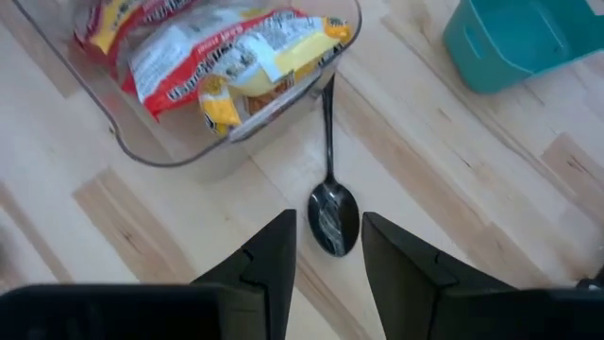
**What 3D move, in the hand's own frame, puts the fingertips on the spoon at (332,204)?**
right: 1.5 cm, down: 6.0 cm and forward: 13.5 cm

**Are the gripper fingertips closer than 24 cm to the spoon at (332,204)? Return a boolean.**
true

